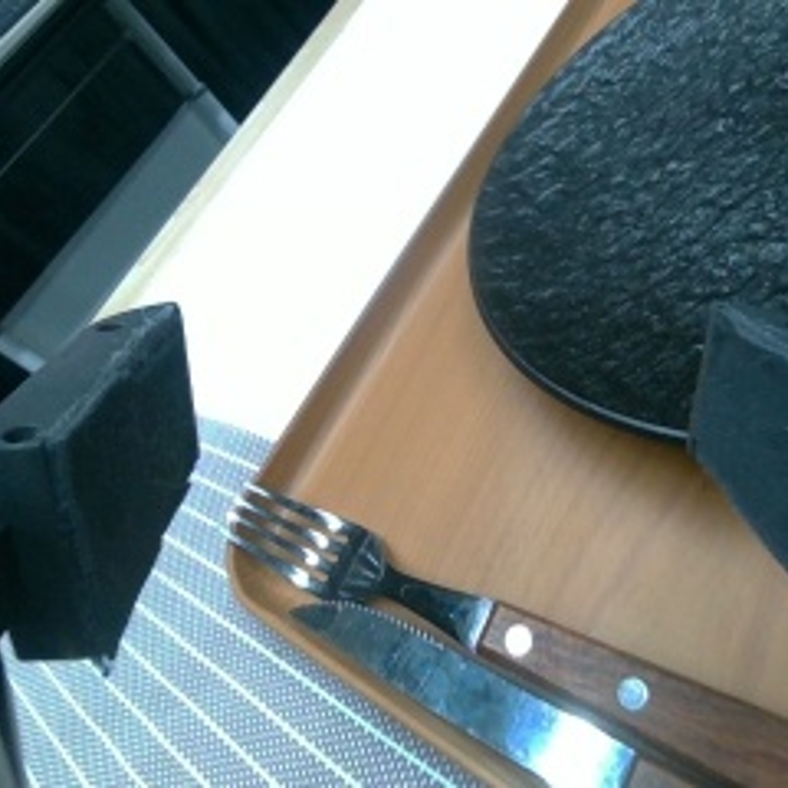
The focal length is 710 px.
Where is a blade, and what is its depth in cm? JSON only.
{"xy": [536, 733], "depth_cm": 15.0}
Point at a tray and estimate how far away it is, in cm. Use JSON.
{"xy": [536, 507], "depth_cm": 18.7}
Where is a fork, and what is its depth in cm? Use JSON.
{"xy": [717, 737], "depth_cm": 12.8}
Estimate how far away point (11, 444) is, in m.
0.07
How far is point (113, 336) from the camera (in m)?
0.09
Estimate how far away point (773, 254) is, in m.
0.18
